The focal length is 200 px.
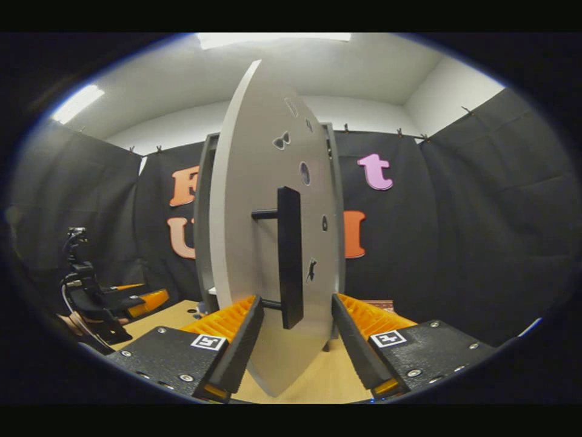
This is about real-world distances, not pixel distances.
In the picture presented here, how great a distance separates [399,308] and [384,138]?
1108mm

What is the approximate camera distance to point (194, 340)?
0.199 ft

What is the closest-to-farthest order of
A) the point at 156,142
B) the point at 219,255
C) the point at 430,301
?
the point at 219,255
the point at 430,301
the point at 156,142

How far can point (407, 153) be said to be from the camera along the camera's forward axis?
3.057 feet

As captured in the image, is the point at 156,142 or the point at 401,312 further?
the point at 156,142

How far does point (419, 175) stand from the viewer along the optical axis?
905mm

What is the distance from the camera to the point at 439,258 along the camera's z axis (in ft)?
2.76

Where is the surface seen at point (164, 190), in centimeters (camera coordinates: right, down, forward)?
(-69.7, -18.1, 89.1)

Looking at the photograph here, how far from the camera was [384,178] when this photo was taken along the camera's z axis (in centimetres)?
91.7

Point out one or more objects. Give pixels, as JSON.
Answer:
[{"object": "door", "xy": [254, 243]}]

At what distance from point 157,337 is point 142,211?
114.4 cm

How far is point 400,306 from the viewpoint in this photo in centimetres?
83.6

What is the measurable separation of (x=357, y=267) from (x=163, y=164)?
125.5 cm

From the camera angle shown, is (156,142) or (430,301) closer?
(430,301)

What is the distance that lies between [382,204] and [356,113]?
4.500 ft

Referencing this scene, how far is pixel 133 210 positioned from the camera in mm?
860

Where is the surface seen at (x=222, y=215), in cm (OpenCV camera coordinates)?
(-5.0, -0.3, 13.5)

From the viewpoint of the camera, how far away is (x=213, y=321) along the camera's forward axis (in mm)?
88
